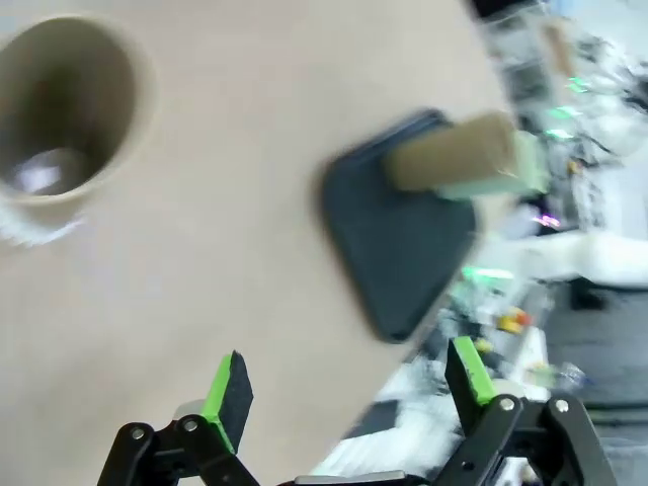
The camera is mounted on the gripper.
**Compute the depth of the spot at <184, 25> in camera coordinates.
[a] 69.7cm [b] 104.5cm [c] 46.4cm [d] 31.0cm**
[d]

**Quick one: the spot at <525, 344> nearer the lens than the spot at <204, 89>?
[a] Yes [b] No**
[b]

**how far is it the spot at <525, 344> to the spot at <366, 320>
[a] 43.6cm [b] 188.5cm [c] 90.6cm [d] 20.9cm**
[c]

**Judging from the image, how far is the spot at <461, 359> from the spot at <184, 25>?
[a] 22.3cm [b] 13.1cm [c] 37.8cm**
[c]

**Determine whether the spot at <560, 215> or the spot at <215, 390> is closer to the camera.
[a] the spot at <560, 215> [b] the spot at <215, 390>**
[b]

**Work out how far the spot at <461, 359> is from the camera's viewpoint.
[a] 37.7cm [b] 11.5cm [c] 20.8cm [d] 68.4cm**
[b]

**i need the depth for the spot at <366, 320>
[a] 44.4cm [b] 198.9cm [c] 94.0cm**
[a]

